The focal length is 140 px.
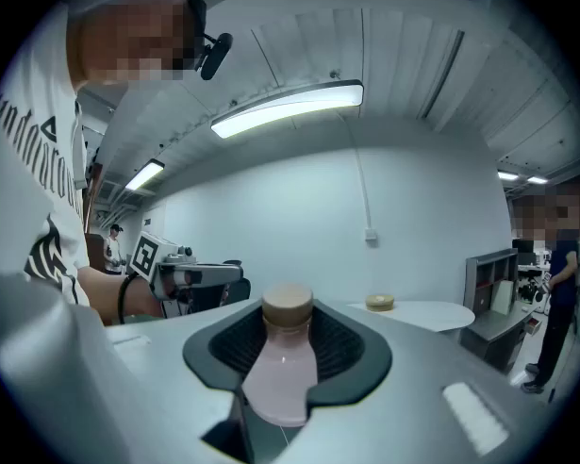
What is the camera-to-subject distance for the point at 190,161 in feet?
6.354

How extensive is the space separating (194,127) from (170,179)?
5.295 ft

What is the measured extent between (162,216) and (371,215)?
3282 millimetres

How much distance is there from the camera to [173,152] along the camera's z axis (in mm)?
1611

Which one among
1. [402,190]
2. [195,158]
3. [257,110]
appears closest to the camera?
[257,110]

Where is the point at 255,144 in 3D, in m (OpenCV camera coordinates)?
(-0.448, -1.125, 1.635)

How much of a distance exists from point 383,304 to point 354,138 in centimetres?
156.1

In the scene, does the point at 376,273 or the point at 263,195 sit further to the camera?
the point at 263,195

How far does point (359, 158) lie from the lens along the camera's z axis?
48.31 inches

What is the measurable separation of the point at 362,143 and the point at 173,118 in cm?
209.1

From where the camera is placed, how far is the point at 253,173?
5.198 feet

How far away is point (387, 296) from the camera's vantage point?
94.2cm

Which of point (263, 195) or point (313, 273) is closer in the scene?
point (313, 273)

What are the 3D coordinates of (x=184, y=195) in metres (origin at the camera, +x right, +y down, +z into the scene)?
(-1.737, -0.594, 1.984)

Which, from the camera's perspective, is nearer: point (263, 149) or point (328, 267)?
point (328, 267)

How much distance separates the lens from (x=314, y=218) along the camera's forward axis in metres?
1.307

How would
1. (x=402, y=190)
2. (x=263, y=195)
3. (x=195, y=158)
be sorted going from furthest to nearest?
(x=195, y=158)
(x=263, y=195)
(x=402, y=190)

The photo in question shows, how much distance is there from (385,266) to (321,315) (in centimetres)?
129.4

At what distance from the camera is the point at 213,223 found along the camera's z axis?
66.53 inches

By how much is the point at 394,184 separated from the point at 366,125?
0.739m

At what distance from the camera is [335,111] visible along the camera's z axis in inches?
47.23

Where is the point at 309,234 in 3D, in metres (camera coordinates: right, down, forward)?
(0.183, 0.022, 1.304)

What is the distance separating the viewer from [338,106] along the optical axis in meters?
0.825
